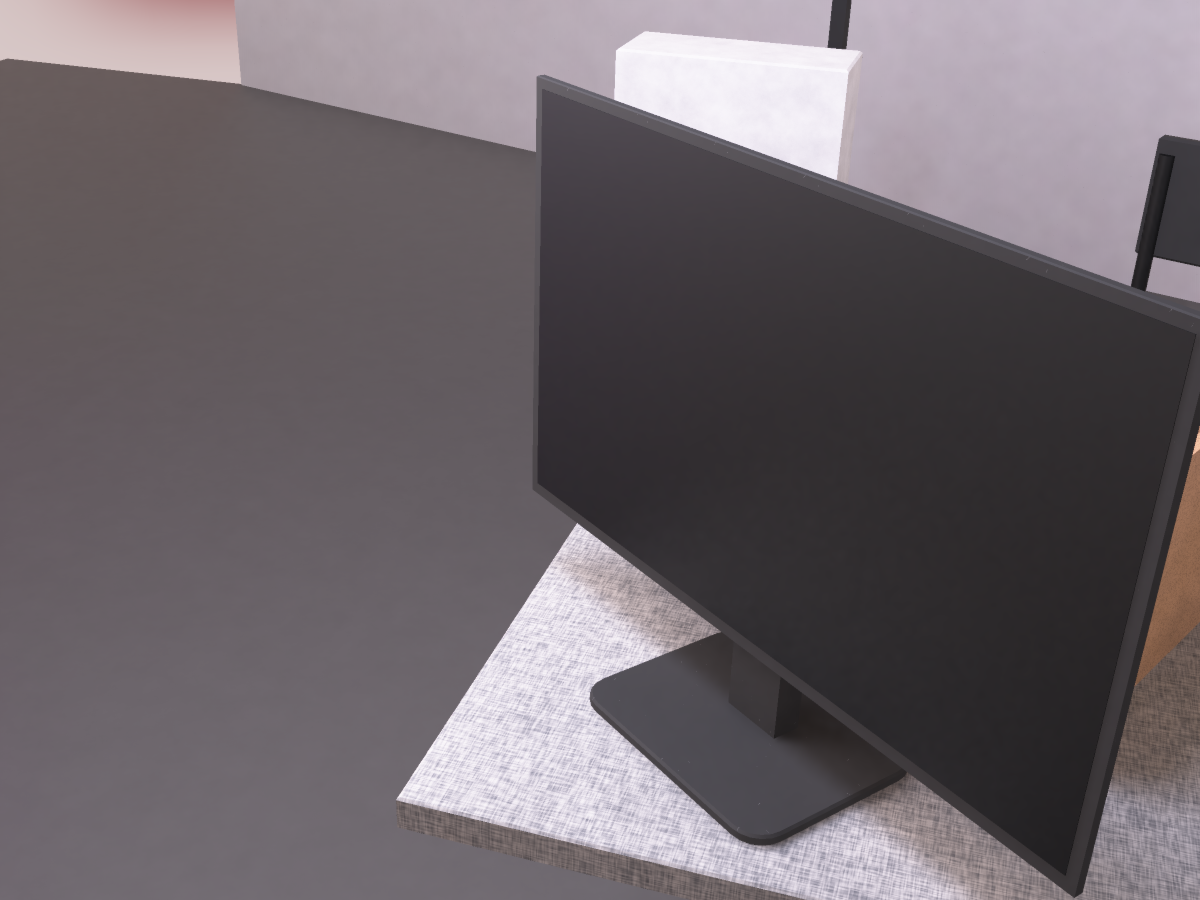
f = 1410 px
Quick one: depth of the spot at pixel (x=968, y=23)?
a: 63.6 ft b: 6.6 ft c: 14.1 ft d: 29.9 ft
c

What distance is the monitor at (x=854, y=479) from the camera at?
a: 25.9 ft b: 3.1 ft c: 12.7 ft d: 6.2 ft
b

Quick check: how far is the spot at pixel (x=324, y=197) from the monitor at (x=854, y=479)?
a: 13.6 ft b: 63.5 ft c: 29.4 ft d: 137.2 ft
a

